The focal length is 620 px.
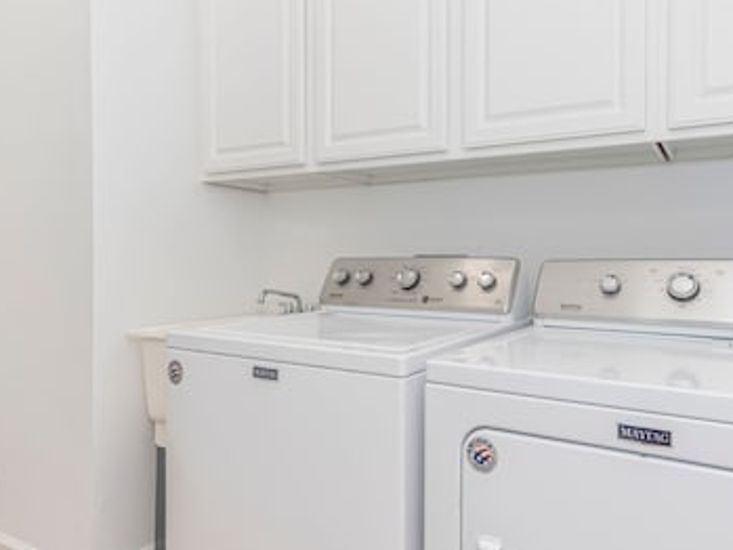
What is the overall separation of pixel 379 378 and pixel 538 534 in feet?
1.27

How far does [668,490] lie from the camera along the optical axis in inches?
33.6

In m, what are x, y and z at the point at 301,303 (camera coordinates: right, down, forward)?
(-0.24, 0.11, 2.40)

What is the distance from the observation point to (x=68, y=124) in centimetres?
204

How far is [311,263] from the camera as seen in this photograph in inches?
94.7

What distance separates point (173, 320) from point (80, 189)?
50 centimetres

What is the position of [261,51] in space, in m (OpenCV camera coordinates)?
(-0.33, -0.72, 2.09)

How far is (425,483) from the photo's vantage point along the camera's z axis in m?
1.13

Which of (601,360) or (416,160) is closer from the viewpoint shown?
(601,360)

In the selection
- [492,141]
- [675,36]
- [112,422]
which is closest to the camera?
[675,36]

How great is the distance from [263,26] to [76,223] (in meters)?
0.86

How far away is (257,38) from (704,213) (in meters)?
1.48

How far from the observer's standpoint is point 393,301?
1821mm

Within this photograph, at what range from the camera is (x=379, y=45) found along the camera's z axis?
1806 millimetres

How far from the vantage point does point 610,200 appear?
1.76 meters

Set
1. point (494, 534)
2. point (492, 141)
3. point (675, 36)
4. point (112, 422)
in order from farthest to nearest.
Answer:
point (112, 422)
point (492, 141)
point (675, 36)
point (494, 534)

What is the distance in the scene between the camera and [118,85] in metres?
2.05

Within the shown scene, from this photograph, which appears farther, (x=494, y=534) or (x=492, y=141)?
(x=492, y=141)

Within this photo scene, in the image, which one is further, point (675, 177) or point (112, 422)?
point (112, 422)

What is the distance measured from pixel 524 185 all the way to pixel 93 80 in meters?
1.35

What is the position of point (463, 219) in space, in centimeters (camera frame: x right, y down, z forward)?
(33, -18, 204)

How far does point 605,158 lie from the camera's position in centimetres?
165

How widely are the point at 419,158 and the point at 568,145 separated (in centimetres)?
43
